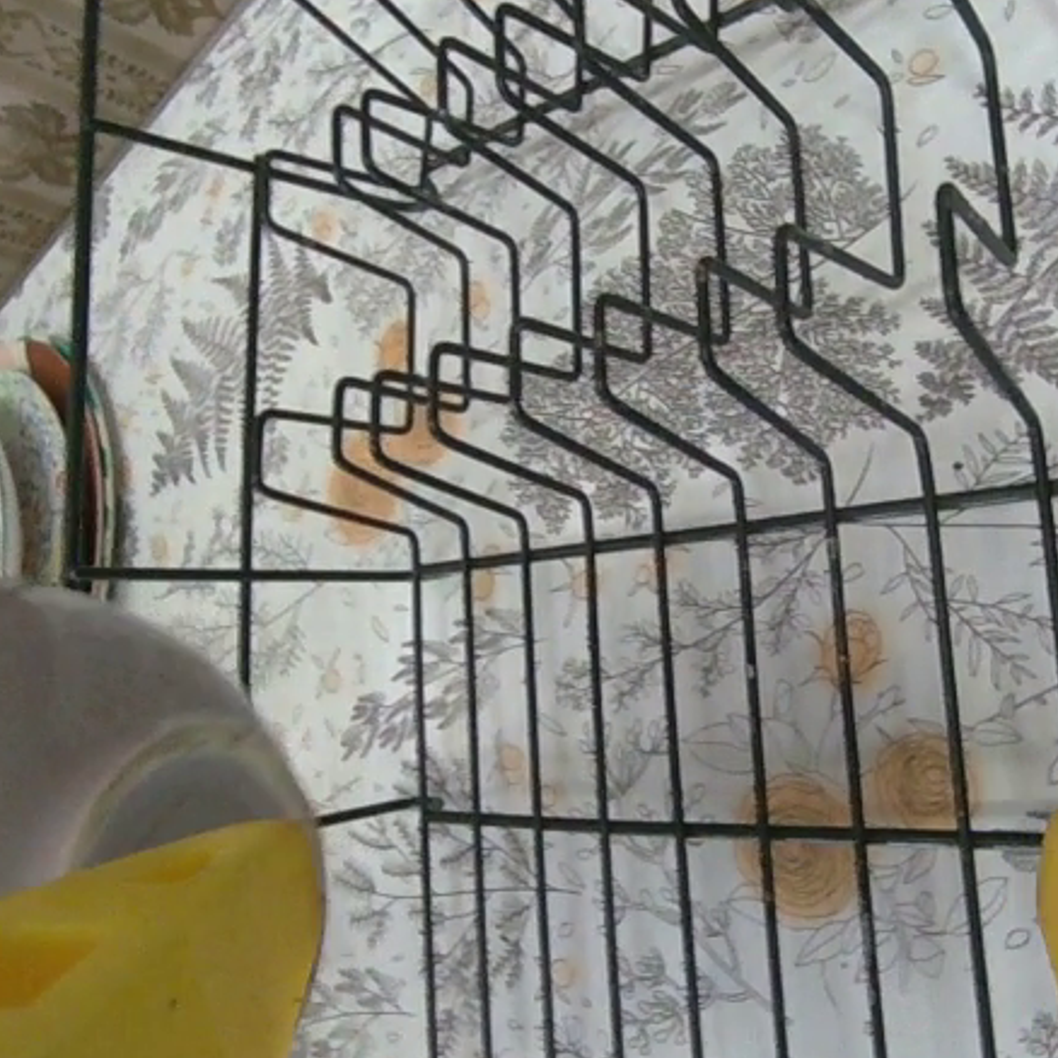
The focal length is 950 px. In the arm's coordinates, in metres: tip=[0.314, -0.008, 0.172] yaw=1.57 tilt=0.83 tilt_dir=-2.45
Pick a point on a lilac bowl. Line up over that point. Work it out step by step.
Lilac bowl: pixel (32, 742)
Going straight down, the gripper lands at: (1056, 737)
Offset right in the picture: about -0.077 m
Offset up in the picture: about 0.010 m
Picture right, in the arm's axes = (cos(yaw), sin(yaw)) = (cos(1.57), sin(1.57)) = (0.001, 1.000)
Picture up, in the arm's axes = (-sin(yaw), cos(yaw)) = (-1.000, 0.001)
Move = offset right * picture right + offset up * picture up = -0.077 * (0.001, 1.000) + 0.010 * (-1.000, 0.001) = (-0.010, -0.077) m
New position = tip + move = (0.314, -0.008) + (-0.010, -0.077) = (0.304, -0.085) m
Length of the move = sqrt((-0.010)^2 + (-0.077)^2) = 0.078 m
Lined up to begin with (within 0.02 m)? 0.078 >= 0.02, so no
